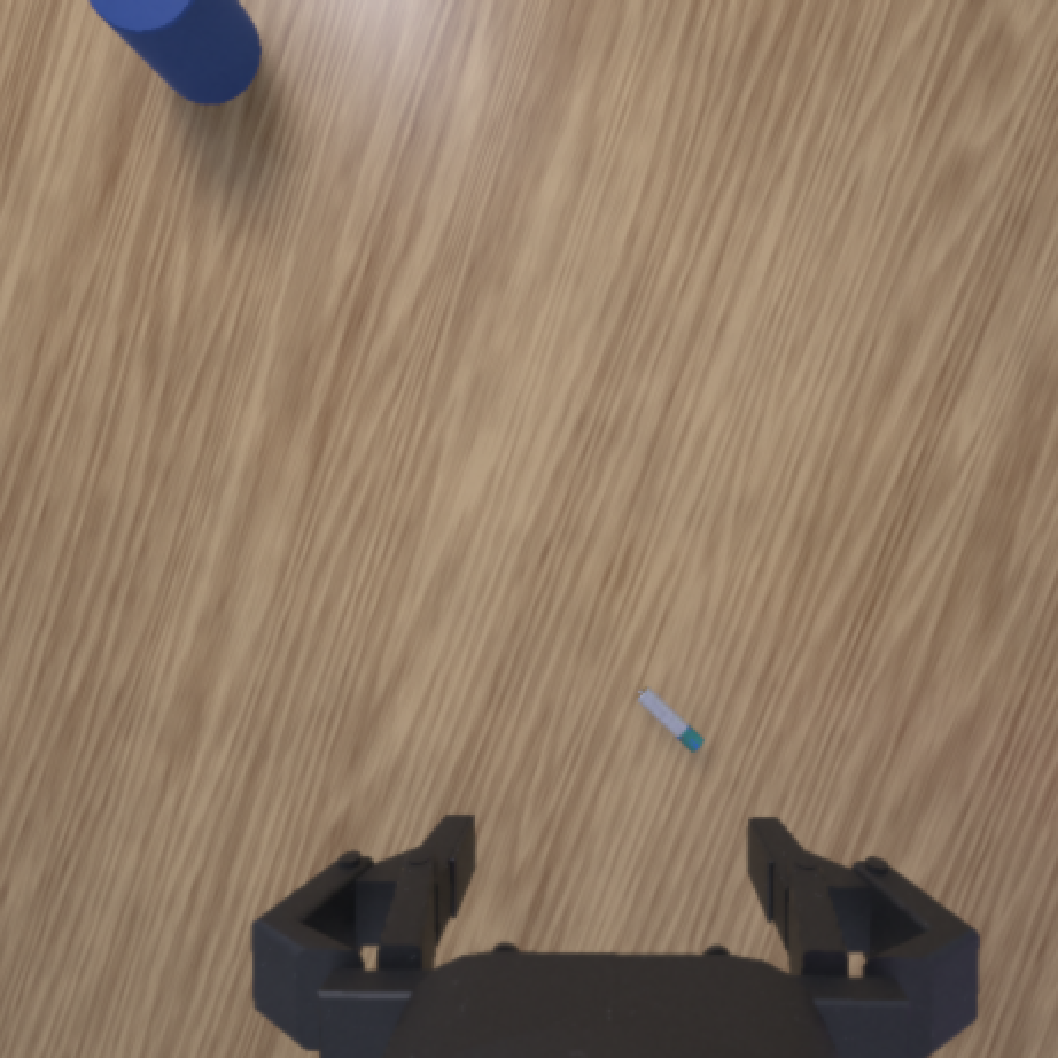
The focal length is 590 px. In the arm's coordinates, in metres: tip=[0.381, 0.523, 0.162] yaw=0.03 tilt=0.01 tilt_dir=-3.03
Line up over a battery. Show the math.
Battery: at (668, 719)
Where the gripper would land: (613, 668)
Gap right in the image ≈ 0.031 m
Gap up in the image ≈ -0.026 m
Image right, in the arm's axes = (cos(yaw), sin(yaw)) = (cos(0.03), sin(0.03)) = (1.000, 0.030)
Image up, in the arm's axes = (-sin(yaw), cos(yaw)) = (-0.030, 1.000)
Move = gap right × image right + gap up × image up = 0.031 × (1.000, 0.030) + (-0.026) × (-0.030, 1.000) = (0.032, -0.025) m
New position = tip + move = (0.381, 0.523) + (0.032, -0.025) = (0.413, 0.498) m
Length of the move = √(0.032² + (-0.025)²) = 0.041 m
Lined up before moving (within 0.02 m)? 0.041 ≥ 0.02, so no
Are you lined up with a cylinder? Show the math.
Cylinder: at (191, 44)
Where the gripper would land: (613, 668)
Gap right in the image ≈ -0.212 m
Gap up in the image ≈ 0.322 m
Image right, in the arm's axes = (cos(yaw), sin(yaw)) = (cos(0.03), sin(0.03)) = (1.000, 0.030)
Image up, in the arm's axes = (-sin(yaw), cos(yaw)) = (-0.030, 1.000)
Move = gap right × image right + gap up × image up = -0.212 × (1.000, 0.030) + 0.322 × (-0.030, 1.000) = (-0.222, 0.316) m
New position = tip + move = (0.381, 0.523) + (-0.222, 0.316) = (0.159, 0.839) m
Length of the move = √((-0.222)² + 0.316²) = 0.386 m
Lined up (within 0.02 m)? 0.386 ≥ 0.02, so no
